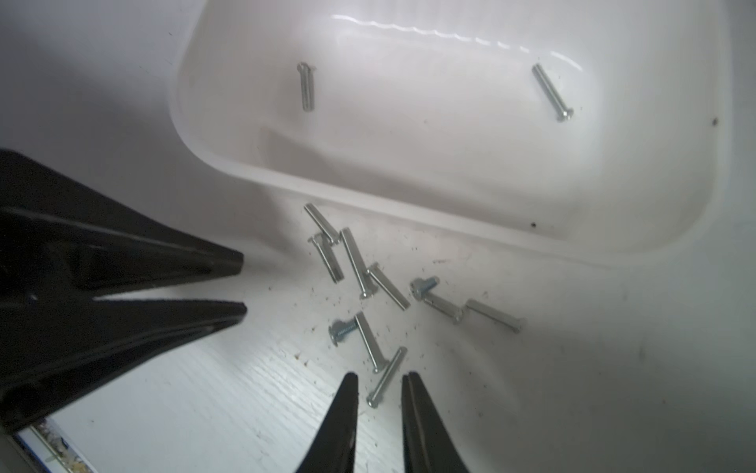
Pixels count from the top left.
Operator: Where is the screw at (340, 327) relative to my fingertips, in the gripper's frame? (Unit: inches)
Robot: Go 1.0 inches to the left, 1.3 inches down and 2.4 inches forward.
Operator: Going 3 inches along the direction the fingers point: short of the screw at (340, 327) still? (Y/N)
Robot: N
